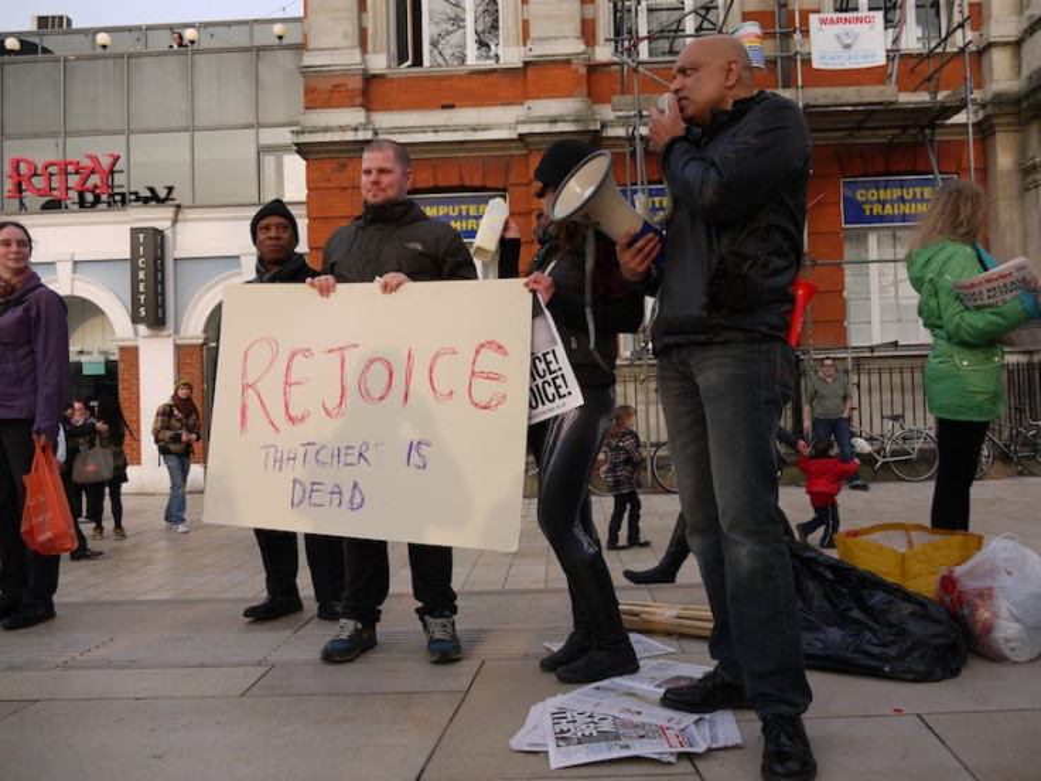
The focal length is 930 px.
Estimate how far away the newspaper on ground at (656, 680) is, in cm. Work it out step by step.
Opposite edges: (615, 685), (710, 668)
Actual span ≈ 34.8 cm
Span in pixels = √((710 - 615)² + (685 - 668)²) = 97 px
Distance = focal length · actual span / span in pixels = 930 · 34.8 / 97 = 333.6 cm
